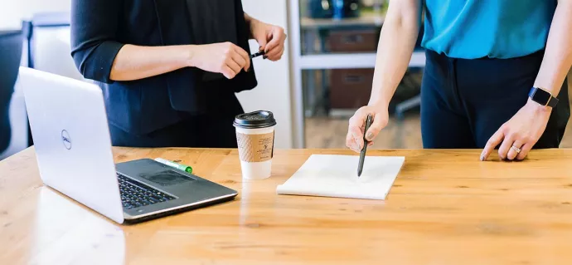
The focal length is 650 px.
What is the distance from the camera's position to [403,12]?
5.41 ft

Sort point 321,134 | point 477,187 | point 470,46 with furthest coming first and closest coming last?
point 321,134 → point 470,46 → point 477,187

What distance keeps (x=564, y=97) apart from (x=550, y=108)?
0.58 feet

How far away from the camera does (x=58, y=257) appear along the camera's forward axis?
1007 millimetres

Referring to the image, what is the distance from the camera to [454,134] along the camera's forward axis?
163 cm

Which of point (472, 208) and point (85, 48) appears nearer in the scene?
point (472, 208)

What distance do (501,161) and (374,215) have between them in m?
0.44

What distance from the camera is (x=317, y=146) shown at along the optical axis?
12.6 feet

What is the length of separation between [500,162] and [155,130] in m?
0.86

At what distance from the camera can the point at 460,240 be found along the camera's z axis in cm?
100

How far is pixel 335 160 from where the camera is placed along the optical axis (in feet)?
4.80

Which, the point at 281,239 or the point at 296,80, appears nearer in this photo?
the point at 281,239

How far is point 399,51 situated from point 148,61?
63 centimetres

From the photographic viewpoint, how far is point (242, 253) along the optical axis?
993 mm

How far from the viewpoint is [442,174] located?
4.42 feet

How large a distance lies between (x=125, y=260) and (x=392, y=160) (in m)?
0.68

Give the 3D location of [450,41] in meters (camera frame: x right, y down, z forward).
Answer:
(0.39, -0.21, 1.51)

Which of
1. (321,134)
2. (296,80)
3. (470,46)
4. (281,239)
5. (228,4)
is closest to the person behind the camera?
(281,239)

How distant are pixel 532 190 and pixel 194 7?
0.94m

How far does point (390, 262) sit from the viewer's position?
934 millimetres

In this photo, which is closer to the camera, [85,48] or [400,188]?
[400,188]

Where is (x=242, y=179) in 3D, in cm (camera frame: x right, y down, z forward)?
(-9, 10, 137)

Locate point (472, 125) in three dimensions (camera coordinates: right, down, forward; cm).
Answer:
(46, -2, 159)
